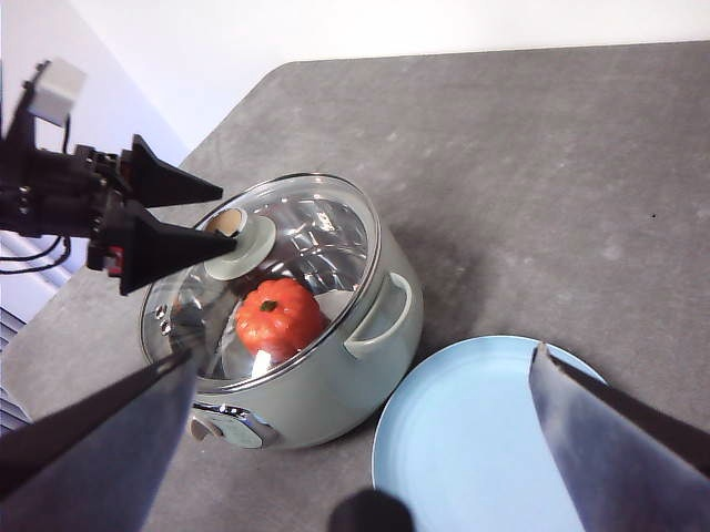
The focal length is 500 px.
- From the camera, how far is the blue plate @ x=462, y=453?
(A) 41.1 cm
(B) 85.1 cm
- A
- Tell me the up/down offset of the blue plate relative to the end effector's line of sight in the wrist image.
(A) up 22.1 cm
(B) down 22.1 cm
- B
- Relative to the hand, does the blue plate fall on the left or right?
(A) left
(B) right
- B
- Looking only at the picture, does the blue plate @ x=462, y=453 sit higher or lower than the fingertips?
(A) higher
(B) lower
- B
